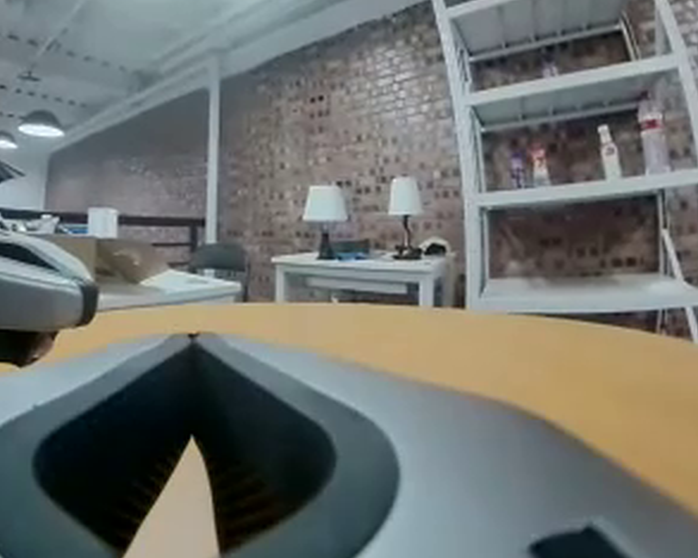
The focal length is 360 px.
Ranking the point at (244,79) and the point at (360,22) by depth, the farther comes out as the point at (244,79).
Between the point at (437,106) and the point at (237,194), the one lying at greater depth is the point at (237,194).
The point at (418,175) lies at roughly 2.28 meters from the camera.
As far as I can tell, the point at (506,46) is 1.83 meters from the camera.
The point at (296,146) is at a depth of 2.61 meters.
